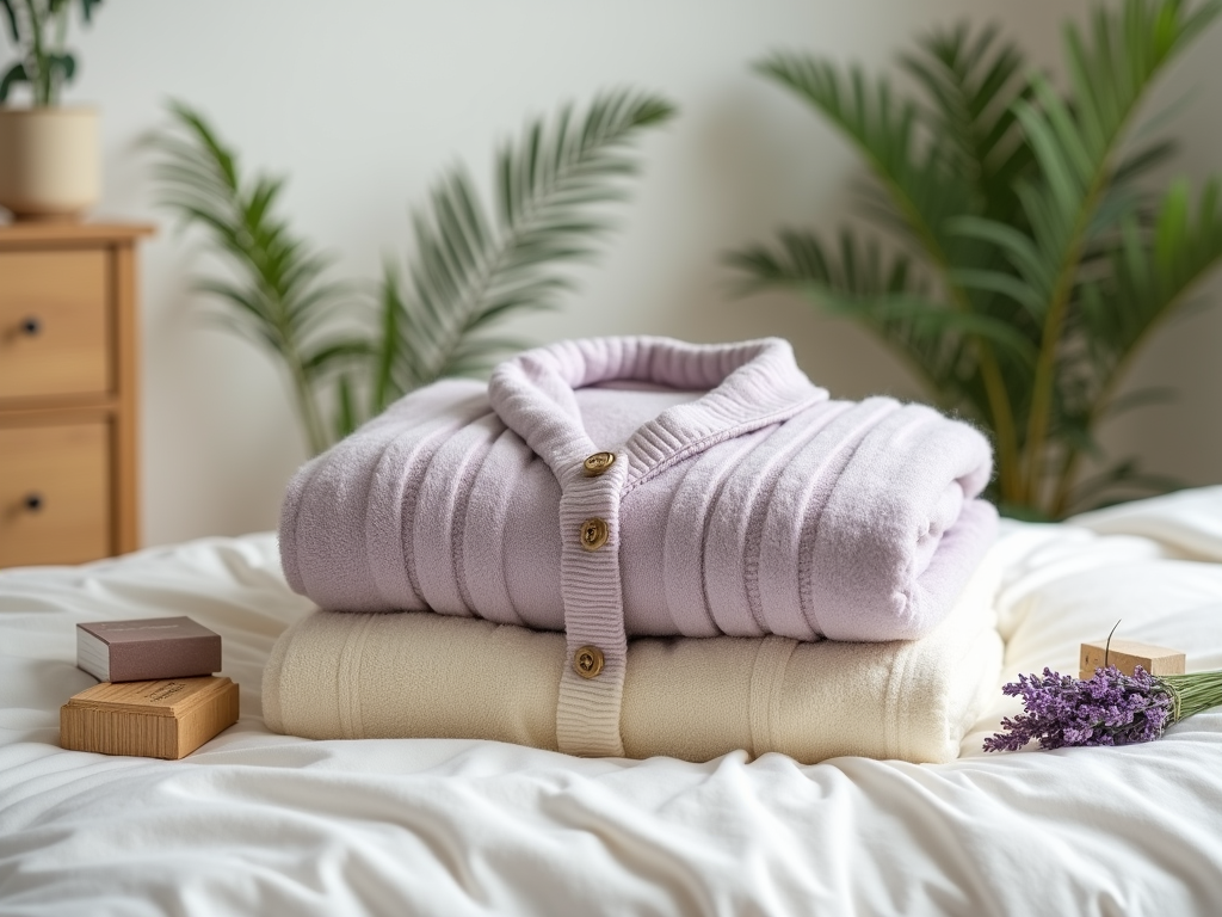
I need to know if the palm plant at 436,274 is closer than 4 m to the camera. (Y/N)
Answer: Y
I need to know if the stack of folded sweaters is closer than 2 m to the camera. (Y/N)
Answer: Y
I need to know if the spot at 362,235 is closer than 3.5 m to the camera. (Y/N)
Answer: Y
